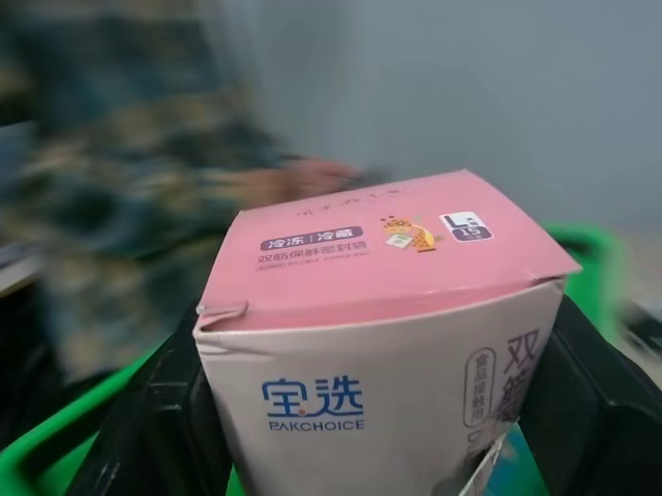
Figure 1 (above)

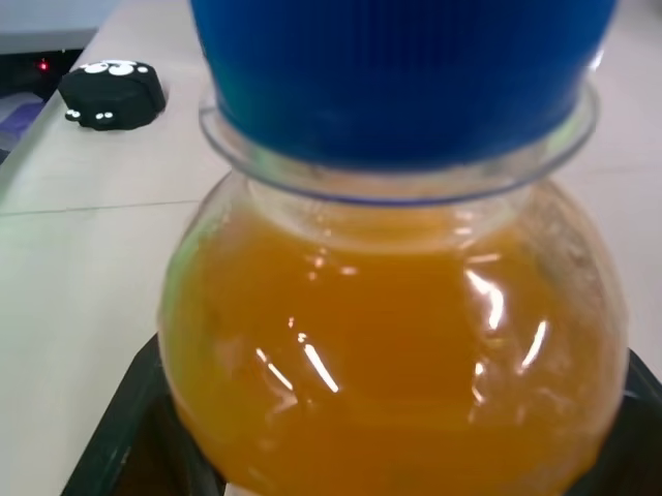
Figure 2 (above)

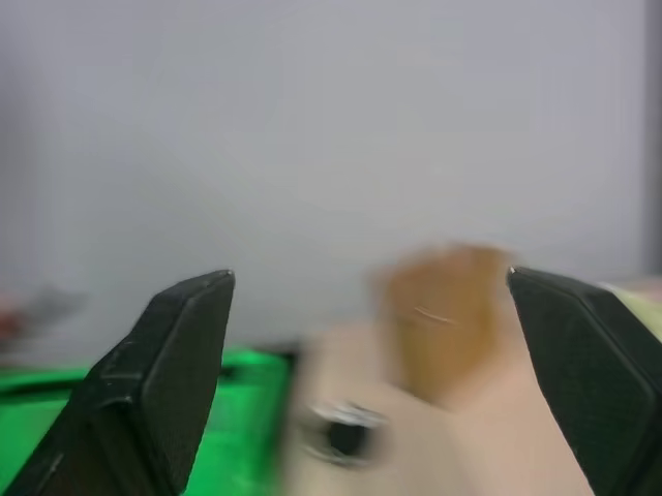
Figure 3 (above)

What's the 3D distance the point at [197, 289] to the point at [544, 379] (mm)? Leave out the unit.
75

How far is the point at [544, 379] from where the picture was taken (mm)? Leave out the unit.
86

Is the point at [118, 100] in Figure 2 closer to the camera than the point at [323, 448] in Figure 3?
Yes

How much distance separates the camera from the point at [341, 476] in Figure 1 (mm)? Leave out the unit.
71

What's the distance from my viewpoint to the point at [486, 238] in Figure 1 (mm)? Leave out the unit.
71

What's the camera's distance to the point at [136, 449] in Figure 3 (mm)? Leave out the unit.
60

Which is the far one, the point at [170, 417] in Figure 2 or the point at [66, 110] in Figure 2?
point at [66, 110] in Figure 2

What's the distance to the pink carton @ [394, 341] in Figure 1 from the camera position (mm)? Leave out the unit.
57

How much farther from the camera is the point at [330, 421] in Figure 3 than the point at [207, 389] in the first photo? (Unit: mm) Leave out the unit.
318

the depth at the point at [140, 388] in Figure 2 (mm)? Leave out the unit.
63

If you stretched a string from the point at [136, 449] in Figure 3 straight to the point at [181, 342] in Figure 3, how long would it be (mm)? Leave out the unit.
17

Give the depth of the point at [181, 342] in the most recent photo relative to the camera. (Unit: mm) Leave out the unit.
69

